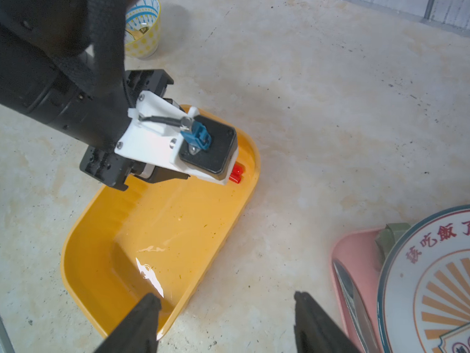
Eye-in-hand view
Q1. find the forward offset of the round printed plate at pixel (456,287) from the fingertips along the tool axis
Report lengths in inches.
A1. 2.8 inches

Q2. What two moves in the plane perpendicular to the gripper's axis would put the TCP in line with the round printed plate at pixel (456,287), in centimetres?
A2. 21.3 centimetres to the right; 8.6 centimetres down

